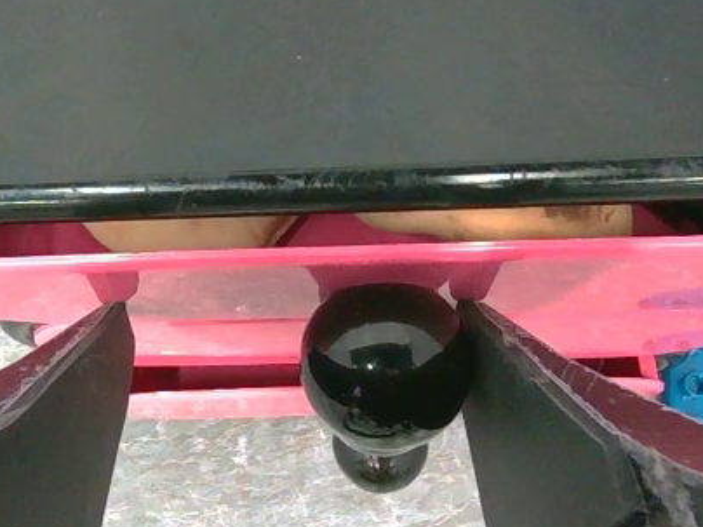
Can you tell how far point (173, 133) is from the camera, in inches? 4.9 in.
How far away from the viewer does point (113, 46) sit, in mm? 129 mm.
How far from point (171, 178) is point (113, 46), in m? 0.028 m.
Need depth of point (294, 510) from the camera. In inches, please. 11.0 in.
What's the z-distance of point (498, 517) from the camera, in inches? 4.8 in.
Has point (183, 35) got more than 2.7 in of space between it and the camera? Yes.
